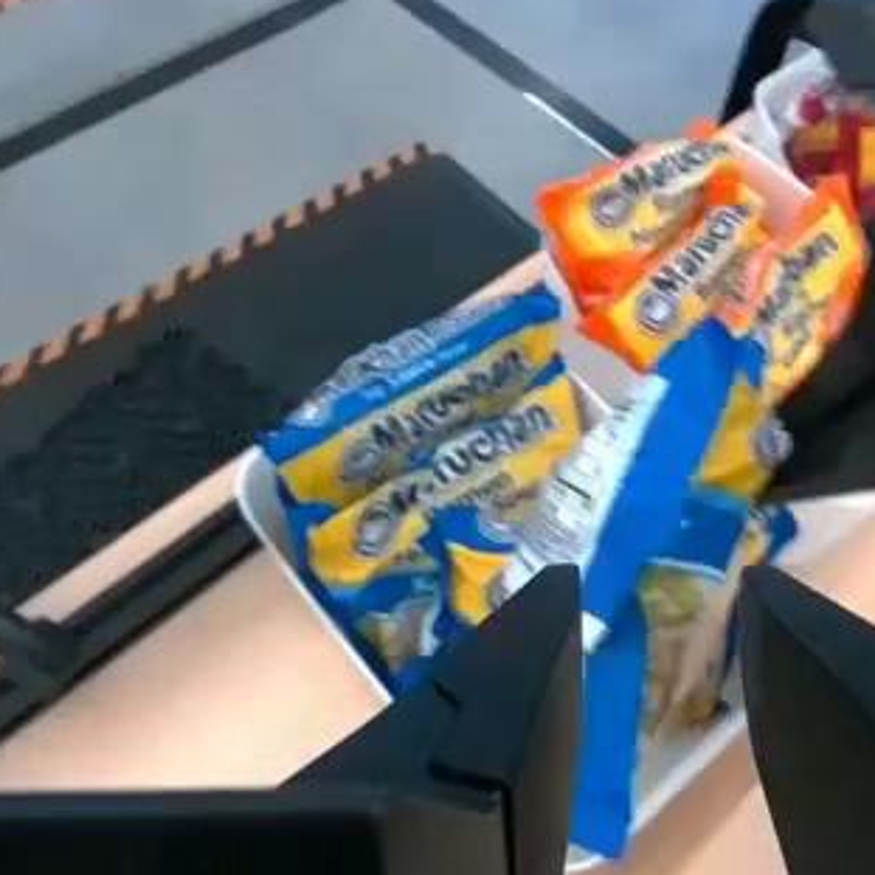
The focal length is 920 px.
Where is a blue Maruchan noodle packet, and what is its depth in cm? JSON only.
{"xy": [440, 375], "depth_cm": 35.9}
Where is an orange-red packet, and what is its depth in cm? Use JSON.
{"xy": [614, 212], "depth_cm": 42.0}
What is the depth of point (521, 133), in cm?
179.5
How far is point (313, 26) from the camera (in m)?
1.91
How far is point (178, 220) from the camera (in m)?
1.61
